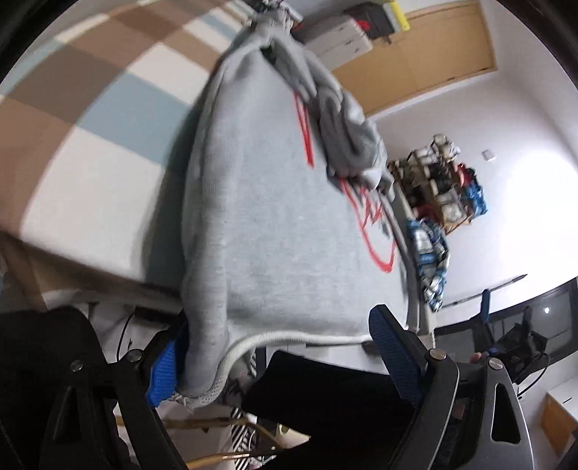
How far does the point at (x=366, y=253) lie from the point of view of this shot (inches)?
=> The depth is 10.6in.
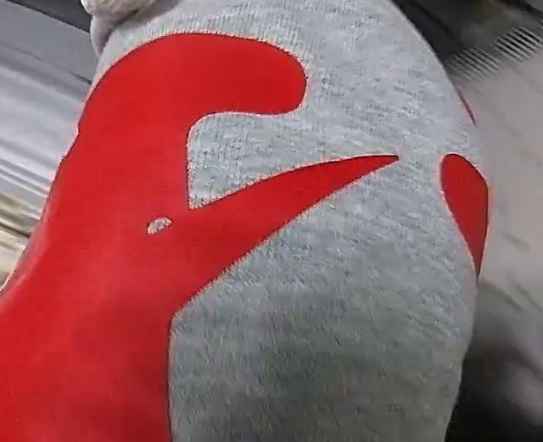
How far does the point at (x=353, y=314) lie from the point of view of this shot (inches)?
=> The depth is 2.7in.
